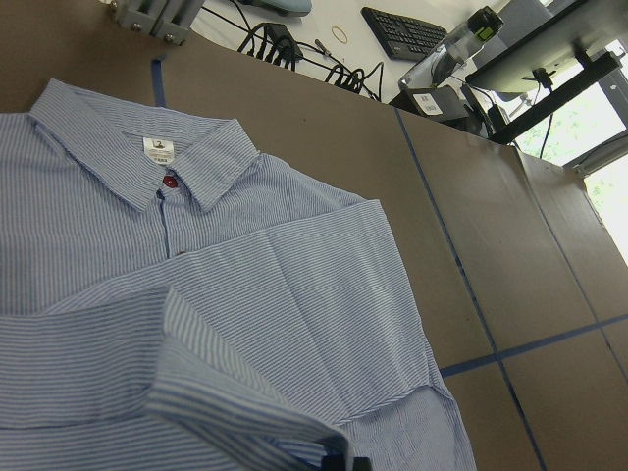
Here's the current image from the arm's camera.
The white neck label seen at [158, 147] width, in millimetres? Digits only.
25

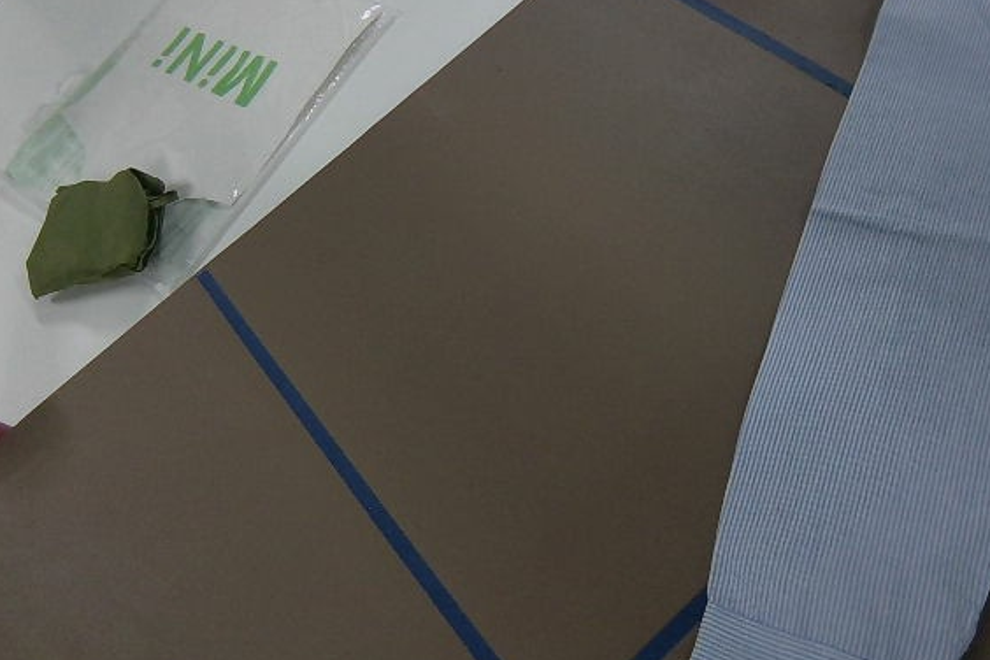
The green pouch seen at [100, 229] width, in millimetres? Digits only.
124

